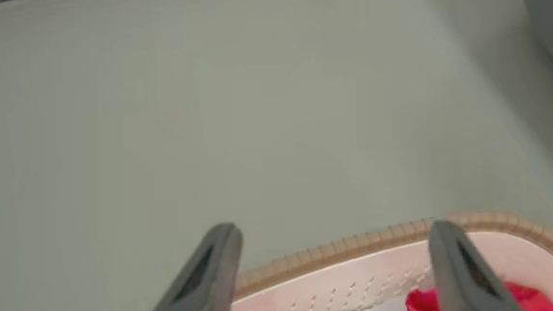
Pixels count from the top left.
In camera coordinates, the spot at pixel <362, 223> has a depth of 40.8 cm.
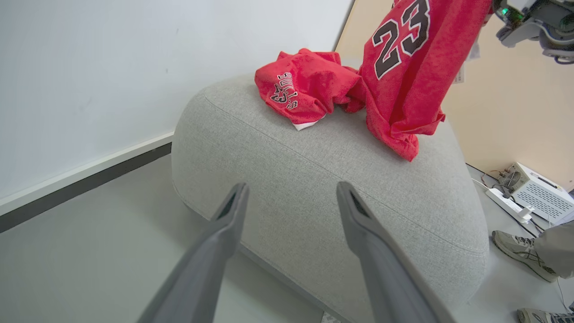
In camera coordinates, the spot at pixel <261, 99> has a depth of 35.8 cm.
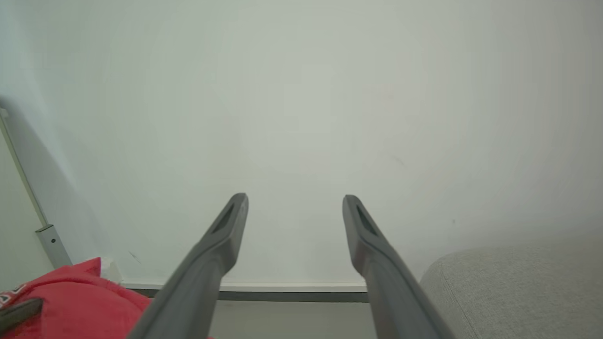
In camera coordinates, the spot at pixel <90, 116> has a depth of 70.3 cm.
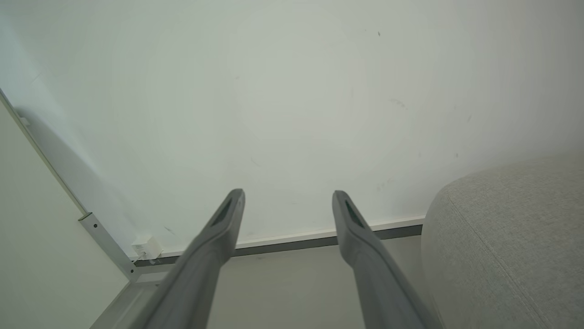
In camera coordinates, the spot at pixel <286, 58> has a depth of 54.2 cm.
